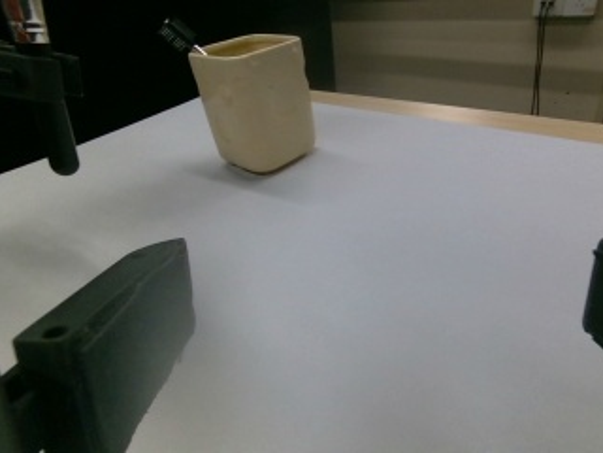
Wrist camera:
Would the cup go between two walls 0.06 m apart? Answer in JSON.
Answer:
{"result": false}
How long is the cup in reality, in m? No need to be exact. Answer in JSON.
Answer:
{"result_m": 0.14}
